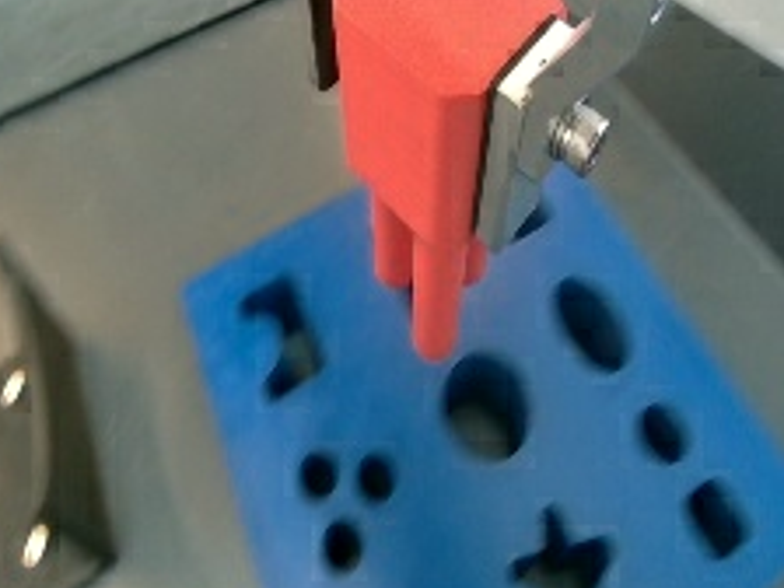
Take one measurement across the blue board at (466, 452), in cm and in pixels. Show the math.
True size ~ 23.6 cm
Edges: (242, 518), (726, 376)
Size in the image = sqrt((726 - 242)**2 + (518 - 376)**2) = 504 px
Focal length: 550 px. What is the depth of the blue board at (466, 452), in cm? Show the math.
Depth = focal length * true size / size in the image = 550 * 23.6 / 504 = 25.8 cm
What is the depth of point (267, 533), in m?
0.237
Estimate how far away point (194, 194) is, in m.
0.387
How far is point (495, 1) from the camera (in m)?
0.123
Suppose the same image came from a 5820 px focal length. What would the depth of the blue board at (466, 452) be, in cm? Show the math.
Depth = focal length * true size / size in the image = 5820 * 23.6 / 504 = 272.5 cm
